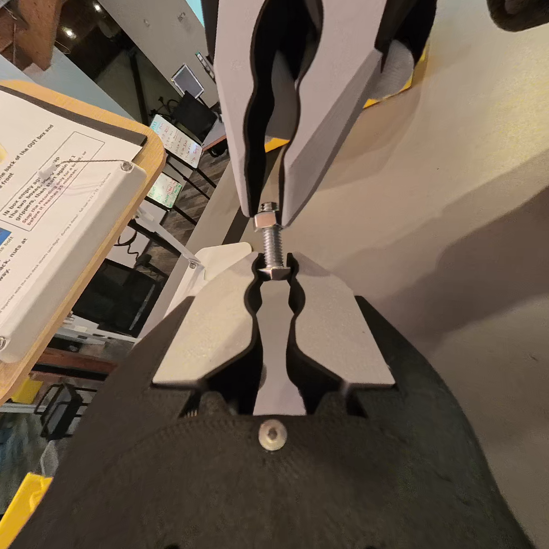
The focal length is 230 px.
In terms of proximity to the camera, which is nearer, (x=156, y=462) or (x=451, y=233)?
(x=156, y=462)

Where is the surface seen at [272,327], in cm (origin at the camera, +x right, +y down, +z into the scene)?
(-0.3, 5.9, 25.7)

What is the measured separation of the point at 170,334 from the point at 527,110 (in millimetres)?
328

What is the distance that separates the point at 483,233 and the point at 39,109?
0.474 m

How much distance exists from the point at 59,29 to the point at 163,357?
8373mm

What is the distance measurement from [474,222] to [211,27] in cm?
21.5

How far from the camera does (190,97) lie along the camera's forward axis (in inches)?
108.49

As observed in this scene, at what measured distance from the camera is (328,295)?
0.094 m

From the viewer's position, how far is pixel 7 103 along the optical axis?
26.6 centimetres

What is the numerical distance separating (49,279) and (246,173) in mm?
212

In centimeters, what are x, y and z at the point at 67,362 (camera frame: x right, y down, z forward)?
(-177.3, 74.9, 196.9)

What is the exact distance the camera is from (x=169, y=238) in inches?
13.03

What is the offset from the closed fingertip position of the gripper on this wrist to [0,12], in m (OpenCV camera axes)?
(-4.384, -4.190, 3.545)

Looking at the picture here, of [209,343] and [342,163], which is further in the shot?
[342,163]

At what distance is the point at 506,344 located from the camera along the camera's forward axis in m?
0.142

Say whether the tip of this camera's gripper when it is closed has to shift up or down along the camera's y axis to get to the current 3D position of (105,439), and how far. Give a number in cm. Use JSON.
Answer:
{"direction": "down", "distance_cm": 4.8}

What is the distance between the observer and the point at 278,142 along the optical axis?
0.435 meters

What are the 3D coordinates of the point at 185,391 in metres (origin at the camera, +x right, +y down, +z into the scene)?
(-0.024, 0.031, 0.061)

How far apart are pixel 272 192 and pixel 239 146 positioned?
30.9cm

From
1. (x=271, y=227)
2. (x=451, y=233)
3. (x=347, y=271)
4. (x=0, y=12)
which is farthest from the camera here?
(x=0, y=12)

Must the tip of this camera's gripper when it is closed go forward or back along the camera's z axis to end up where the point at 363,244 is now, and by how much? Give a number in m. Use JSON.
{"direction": "forward", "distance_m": 0.094}

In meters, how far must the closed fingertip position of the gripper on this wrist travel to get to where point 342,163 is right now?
0.242

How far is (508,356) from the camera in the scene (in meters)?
0.139

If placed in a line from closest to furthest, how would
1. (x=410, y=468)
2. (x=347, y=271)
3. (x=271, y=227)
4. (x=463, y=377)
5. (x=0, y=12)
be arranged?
(x=410, y=468) < (x=271, y=227) < (x=463, y=377) < (x=347, y=271) < (x=0, y=12)

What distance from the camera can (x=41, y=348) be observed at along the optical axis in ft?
0.669

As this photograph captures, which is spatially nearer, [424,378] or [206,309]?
[424,378]

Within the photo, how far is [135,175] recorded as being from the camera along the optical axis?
248 millimetres
